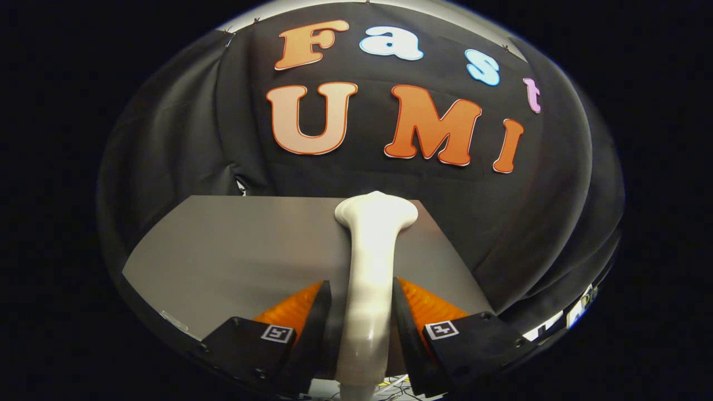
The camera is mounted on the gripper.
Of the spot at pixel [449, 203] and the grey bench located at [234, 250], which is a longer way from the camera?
spot at pixel [449, 203]
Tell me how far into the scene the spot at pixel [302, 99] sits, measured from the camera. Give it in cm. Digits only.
53.0
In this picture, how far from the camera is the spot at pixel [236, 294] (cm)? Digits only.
12.1
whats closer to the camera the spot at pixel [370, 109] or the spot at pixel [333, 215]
spot at pixel [333, 215]
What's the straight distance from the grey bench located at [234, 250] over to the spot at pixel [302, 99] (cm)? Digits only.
62.6
